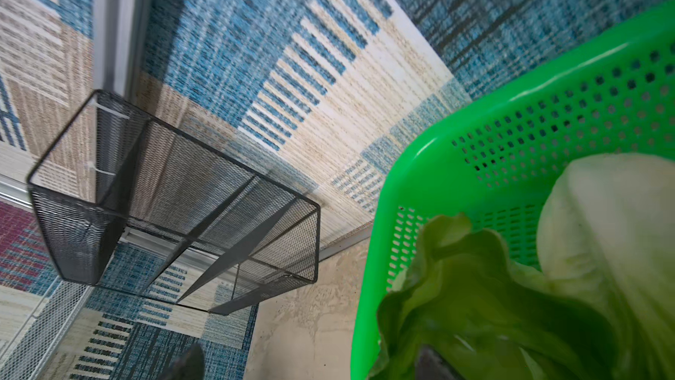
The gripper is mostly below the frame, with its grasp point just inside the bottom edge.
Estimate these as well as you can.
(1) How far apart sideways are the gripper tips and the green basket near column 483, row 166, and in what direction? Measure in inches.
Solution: Should be 6.6 inches right.
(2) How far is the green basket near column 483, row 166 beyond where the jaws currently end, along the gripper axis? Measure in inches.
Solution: 7.2 inches more.
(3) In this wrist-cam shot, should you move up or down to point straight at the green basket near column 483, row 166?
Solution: That's a move up.
